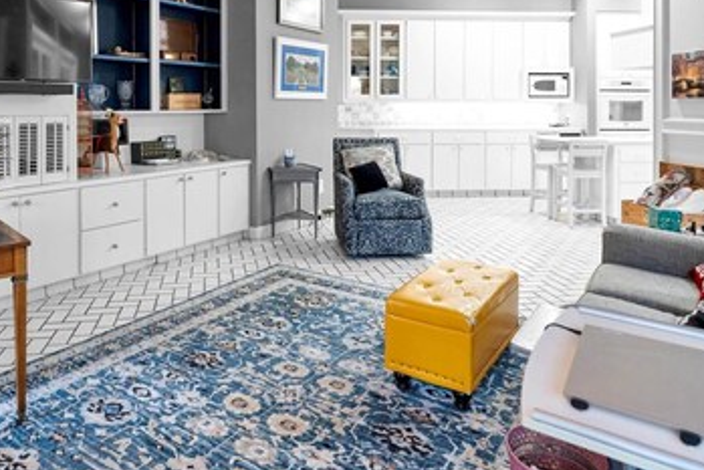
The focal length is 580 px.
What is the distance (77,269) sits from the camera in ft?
12.6

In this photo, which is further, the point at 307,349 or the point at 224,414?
the point at 307,349

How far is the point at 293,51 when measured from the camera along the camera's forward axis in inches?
216

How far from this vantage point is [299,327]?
10.9ft

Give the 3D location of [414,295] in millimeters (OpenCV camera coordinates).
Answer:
(258, 251, 2594)

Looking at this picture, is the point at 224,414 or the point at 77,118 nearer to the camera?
the point at 224,414

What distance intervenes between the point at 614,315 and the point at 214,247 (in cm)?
403

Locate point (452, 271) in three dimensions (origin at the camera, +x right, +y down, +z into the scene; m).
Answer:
(0.49, 0.17, 3.00)

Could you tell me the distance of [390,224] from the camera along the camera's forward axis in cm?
487

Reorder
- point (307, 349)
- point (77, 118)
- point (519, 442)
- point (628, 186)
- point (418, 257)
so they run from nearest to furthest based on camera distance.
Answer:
1. point (519, 442)
2. point (307, 349)
3. point (77, 118)
4. point (418, 257)
5. point (628, 186)

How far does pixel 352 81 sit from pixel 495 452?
6.51m

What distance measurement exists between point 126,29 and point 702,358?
4.64m

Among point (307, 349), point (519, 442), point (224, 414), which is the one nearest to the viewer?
point (519, 442)

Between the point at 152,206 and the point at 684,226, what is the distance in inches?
143

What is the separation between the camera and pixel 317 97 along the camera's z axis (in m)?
5.96

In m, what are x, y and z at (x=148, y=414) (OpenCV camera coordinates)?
(-0.83, 0.71, 2.36)

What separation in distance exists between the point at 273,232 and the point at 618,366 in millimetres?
4496

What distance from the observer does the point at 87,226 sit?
12.7ft

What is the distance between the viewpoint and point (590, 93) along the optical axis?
7.91m

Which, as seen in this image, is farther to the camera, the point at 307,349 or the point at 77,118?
the point at 77,118

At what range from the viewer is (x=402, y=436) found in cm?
230

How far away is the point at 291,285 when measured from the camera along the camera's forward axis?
13.3ft

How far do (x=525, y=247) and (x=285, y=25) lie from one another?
3052 mm
